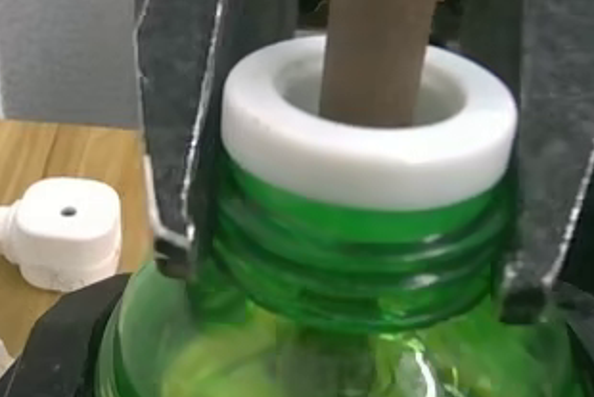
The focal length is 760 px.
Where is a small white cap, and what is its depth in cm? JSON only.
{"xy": [443, 162], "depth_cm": 5.3}
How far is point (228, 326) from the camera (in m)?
0.062
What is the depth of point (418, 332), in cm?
6.1
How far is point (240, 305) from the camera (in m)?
0.062
